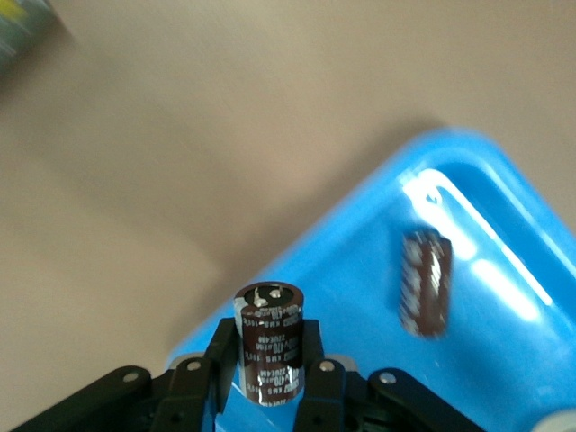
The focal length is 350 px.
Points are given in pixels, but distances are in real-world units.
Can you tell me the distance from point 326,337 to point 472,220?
0.417ft

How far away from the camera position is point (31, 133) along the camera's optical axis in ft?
0.792

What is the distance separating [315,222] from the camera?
23.5 centimetres

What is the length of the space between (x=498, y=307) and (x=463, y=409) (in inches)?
3.30

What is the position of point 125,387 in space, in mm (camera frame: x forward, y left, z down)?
(104, 50, 51)

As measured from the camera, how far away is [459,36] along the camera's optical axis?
202 millimetres

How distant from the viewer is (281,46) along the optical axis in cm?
21.3

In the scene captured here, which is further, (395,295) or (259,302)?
(395,295)

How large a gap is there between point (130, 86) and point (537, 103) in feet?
0.832

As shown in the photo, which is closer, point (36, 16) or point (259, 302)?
point (259, 302)

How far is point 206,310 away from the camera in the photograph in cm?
25.8

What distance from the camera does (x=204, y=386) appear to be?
104 mm

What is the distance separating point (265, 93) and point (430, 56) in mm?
101

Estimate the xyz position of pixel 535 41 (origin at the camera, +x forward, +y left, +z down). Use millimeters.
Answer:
(199, -140, -102)

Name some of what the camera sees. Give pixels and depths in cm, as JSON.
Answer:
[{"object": "upright dark capacitor", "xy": [268, 328], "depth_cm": 13.9}]

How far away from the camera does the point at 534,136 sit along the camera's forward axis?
0.210 m

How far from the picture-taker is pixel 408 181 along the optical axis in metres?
0.193

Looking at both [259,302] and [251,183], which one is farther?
[251,183]
